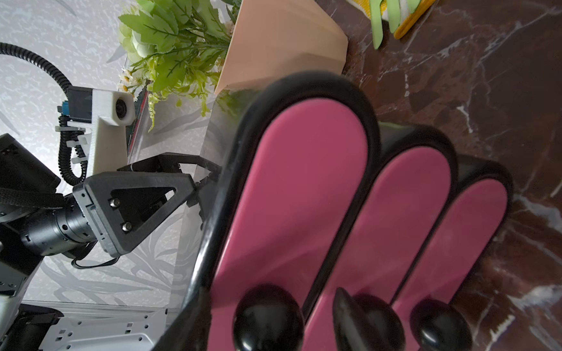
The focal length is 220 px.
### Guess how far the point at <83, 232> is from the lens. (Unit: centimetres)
approx. 21.1 cm

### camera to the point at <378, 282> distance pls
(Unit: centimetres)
approx. 12.5 cm

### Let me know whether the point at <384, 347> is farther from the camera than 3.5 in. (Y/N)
N

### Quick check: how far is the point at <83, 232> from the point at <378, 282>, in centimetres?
approx. 27.0 cm

